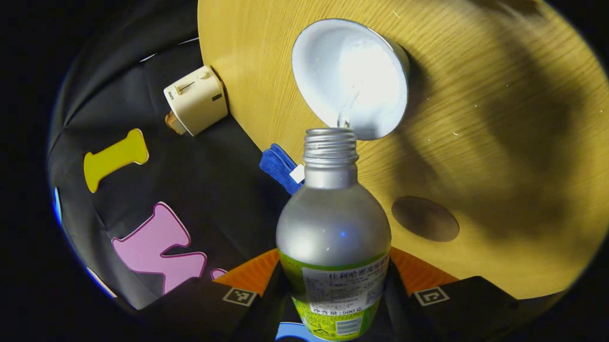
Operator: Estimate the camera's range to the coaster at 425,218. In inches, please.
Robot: It's 8.3 inches away.
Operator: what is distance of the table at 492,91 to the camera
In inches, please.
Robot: It's 2.5 inches away.
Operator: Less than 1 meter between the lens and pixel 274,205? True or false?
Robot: True
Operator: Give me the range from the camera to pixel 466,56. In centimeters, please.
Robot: Roughly 6.3 centimeters from the viewpoint.
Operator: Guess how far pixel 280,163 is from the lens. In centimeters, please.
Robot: The camera is 46.5 centimeters from pixel 280,163.
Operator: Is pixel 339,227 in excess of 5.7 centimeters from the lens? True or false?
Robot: True
